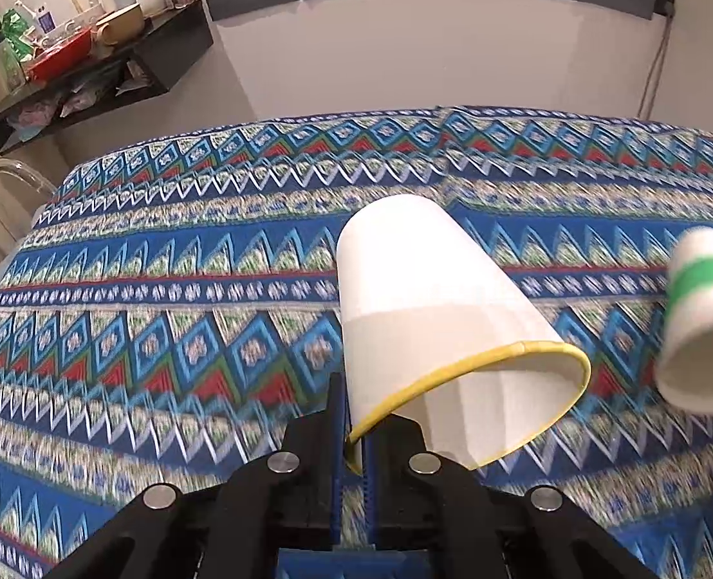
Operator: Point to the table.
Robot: <145, 330>
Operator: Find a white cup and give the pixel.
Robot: <439, 318>
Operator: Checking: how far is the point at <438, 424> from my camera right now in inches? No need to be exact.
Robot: Around 5 inches.
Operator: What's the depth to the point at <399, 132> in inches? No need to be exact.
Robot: About 13 inches.
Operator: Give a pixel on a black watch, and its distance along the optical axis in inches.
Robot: I can't spot any black watch.
